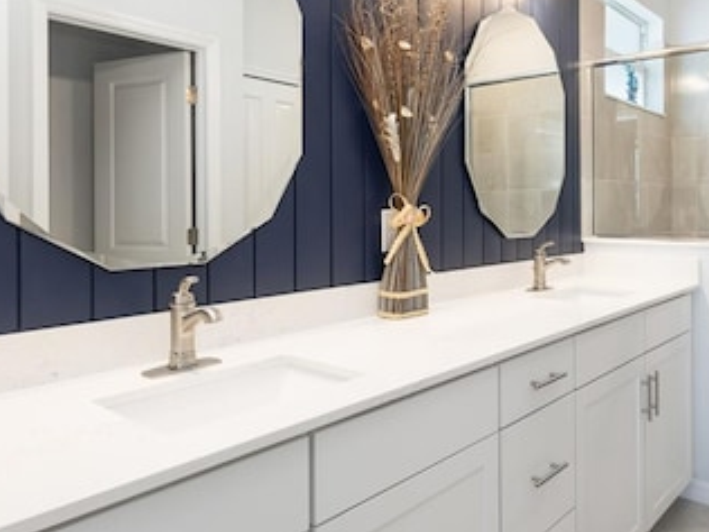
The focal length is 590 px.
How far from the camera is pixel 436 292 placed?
190cm

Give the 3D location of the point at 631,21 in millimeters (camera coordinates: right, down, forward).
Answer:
(1574, -1392, 2966)

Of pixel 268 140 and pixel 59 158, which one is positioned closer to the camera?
pixel 59 158

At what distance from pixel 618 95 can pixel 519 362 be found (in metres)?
1.82

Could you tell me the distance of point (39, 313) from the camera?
1.19 m

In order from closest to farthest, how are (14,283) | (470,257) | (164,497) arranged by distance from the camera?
(164,497) < (14,283) < (470,257)

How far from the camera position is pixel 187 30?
1.33 metres

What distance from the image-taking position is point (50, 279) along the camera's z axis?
3.94 feet

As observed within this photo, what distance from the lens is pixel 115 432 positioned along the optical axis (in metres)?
0.93

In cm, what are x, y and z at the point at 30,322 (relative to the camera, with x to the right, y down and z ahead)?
(-55, 9, 118)

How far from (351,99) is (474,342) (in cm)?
75

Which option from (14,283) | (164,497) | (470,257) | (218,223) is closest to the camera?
(164,497)

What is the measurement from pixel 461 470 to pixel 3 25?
3.79 feet

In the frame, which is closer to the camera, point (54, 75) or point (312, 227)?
point (54, 75)

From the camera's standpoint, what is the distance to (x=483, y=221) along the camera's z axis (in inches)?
82.3

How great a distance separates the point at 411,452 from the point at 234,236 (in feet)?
2.07

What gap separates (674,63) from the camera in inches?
96.6

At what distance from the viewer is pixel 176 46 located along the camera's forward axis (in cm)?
131

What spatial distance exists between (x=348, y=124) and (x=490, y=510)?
40.1 inches

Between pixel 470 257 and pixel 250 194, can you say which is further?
pixel 470 257

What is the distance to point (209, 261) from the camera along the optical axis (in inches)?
54.6

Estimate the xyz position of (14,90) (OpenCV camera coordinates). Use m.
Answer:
(-0.57, -0.31, 1.13)

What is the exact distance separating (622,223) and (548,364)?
60.2 inches
